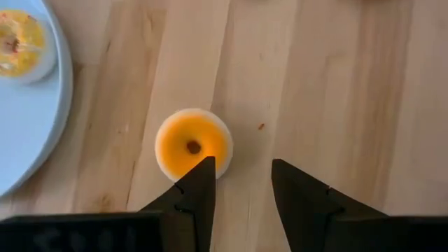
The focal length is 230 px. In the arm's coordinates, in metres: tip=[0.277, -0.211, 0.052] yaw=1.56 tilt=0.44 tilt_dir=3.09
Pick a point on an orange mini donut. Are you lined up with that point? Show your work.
Orange mini donut: pixel (194, 144)
Going straight down, the gripper lands at: (238, 162)
Offset right in the picture ≈ -0.030 m
Offset up in the picture ≈ 0.013 m
Picture right, in the arm's axes = (cos(yaw), sin(yaw)) = (cos(1.56), sin(1.56)) = (0.011, 1.000)
Picture up, in the arm's axes = (-sin(yaw), cos(yaw)) = (-1.000, 0.011)
Move = offset right × picture right + offset up × picture up = -0.030 × (0.011, 1.000) + 0.013 × (-1.000, 0.011) = (-0.013, -0.030) m
Target = tip + move = (0.277, -0.211) + (-0.013, -0.030) = (0.264, -0.241) m
Length of the move = √((-0.013)² + (-0.030)²) = 0.033 m
Lined up (within 0.02 m)? 0.033 ≥ 0.02, so no
